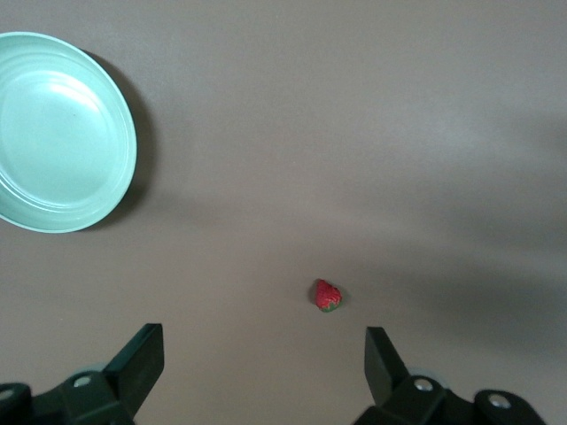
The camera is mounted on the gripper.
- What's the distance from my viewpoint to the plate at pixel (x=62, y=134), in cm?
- ~36.4 centimetres
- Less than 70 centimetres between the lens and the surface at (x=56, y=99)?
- yes
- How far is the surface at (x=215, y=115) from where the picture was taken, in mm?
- ~364 millimetres
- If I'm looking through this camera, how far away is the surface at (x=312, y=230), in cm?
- ~39.5 centimetres
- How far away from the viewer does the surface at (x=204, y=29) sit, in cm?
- ~34.4 centimetres
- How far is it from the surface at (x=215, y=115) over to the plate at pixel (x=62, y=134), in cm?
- ~16.6 centimetres
